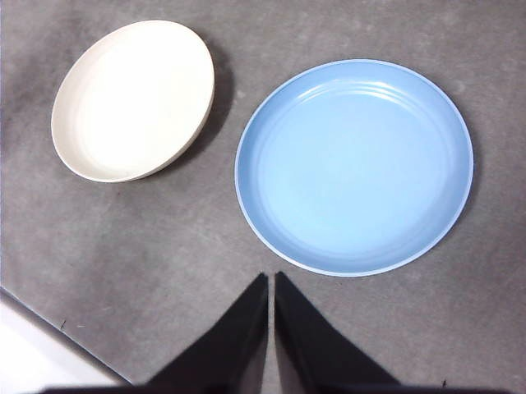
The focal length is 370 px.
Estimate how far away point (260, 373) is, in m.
0.103
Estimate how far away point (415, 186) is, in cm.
31.7
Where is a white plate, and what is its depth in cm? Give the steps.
Pixel: (134, 98)
Edges: (69, 167), (199, 37)
Apparent size = sqrt((199 - 69)^2 + (167 - 37)^2) = 184 px
Real size: about 19.7 cm
Depth = focal length * real size / apparent size = 370 * 19.7 / 184 = 39.6 cm
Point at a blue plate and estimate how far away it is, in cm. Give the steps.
Pixel: (355, 156)
Edges: (235, 168), (472, 168)
Apparent size = 472 - 235 = 237 px
Real size: about 20.0 cm
Depth = focal length * real size / apparent size = 370 * 20.0 / 237 = 31.2 cm
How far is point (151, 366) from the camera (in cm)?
33.5
